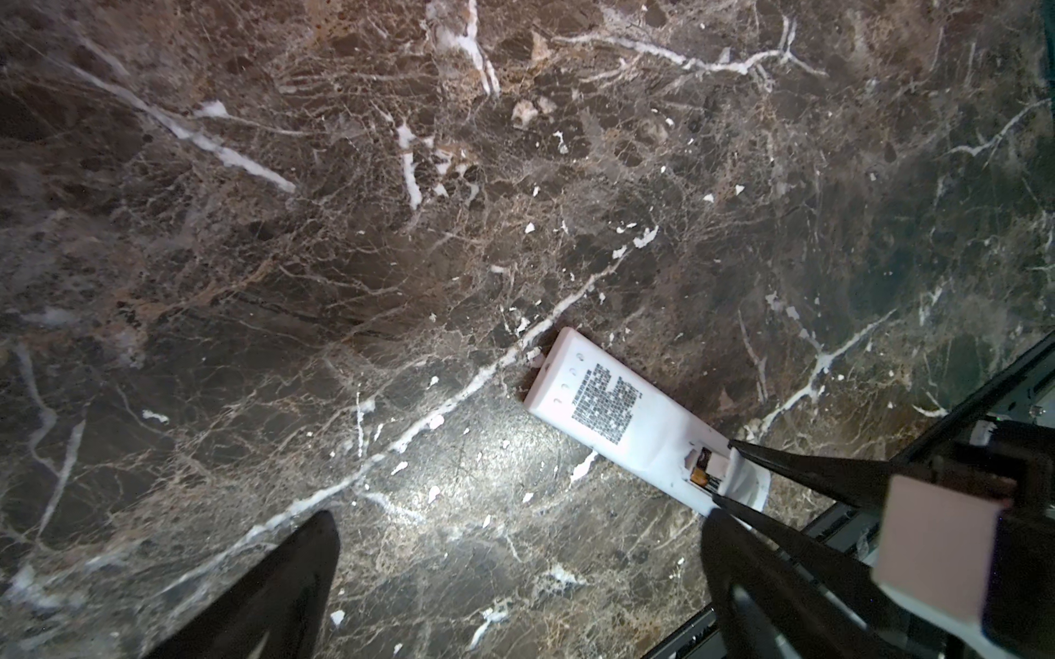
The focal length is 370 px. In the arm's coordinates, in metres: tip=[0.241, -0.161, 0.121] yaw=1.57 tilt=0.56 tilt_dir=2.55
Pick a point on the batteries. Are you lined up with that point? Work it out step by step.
Batteries: at (704, 476)
Where the gripper would land: (445, 419)
Error right in the image ≈ 0.160 m
Error up in the image ≈ -0.045 m
Image right, in the arm's axes = (cos(yaw), sin(yaw)) = (cos(1.57), sin(1.57)) = (0.001, 1.000)
Image up, in the arm's axes = (-sin(yaw), cos(yaw)) = (-1.000, 0.001)
Move = error right × image right + error up × image up = 0.160 × (0.001, 1.000) + (-0.045) × (-1.000, 0.001) = (0.045, 0.160) m
New position = tip + move = (0.241, -0.161) + (0.045, 0.160) = (0.286, -0.001) m
Length of the move = √(0.045² + 0.160²) = 0.166 m
Lined up (within 0.02 m)? 0.166 ≥ 0.02, so no
